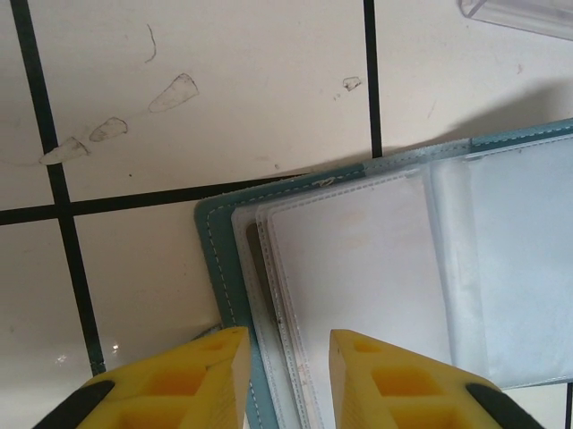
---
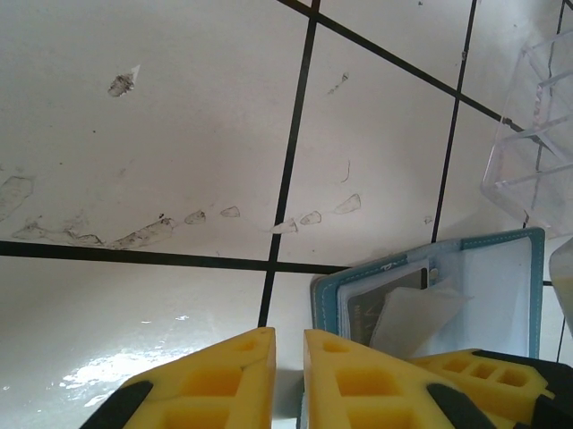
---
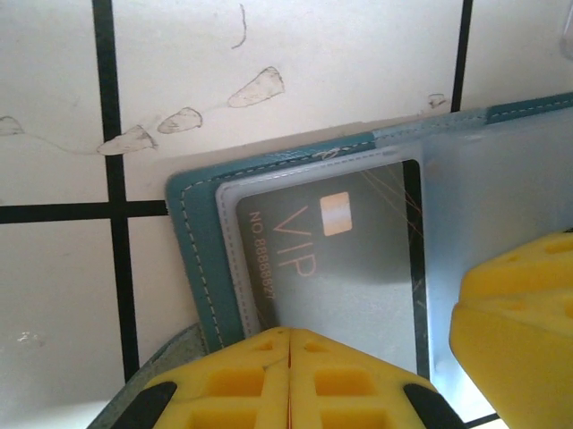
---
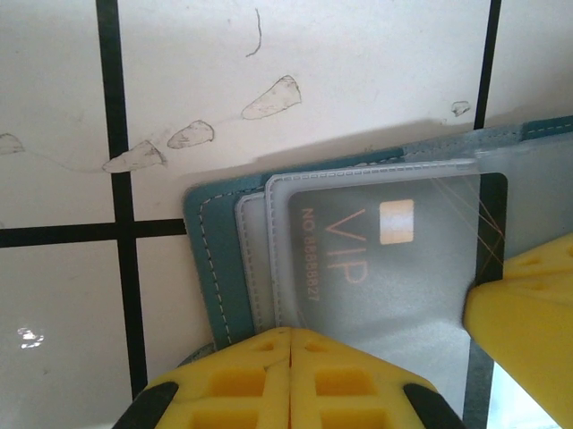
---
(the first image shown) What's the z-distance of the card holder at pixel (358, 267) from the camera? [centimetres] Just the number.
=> 11.8
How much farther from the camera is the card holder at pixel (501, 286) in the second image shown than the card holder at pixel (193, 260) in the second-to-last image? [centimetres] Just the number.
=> 12.8
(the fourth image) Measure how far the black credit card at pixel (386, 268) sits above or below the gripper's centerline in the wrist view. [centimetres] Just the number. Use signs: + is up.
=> 1.7
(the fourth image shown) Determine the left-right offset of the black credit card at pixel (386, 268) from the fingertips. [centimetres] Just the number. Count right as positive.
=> 2.6
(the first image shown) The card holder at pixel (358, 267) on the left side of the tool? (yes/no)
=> no
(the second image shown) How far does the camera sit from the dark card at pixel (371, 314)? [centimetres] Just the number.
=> 16.3
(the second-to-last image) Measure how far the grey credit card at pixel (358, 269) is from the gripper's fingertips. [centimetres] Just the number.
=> 2.9
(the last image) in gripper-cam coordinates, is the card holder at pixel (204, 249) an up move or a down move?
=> up
